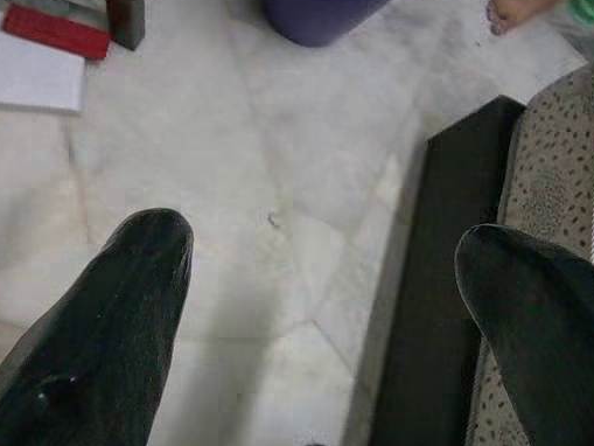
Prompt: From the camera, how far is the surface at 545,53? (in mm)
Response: about 1044 mm

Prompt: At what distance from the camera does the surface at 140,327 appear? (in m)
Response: about 0.070 m

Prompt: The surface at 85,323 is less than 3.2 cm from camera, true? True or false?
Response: false

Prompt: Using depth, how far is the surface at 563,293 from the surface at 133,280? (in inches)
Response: about 2.5 in

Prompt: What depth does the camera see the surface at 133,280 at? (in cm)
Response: about 7.1 cm

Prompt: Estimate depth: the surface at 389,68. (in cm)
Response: about 89.7 cm

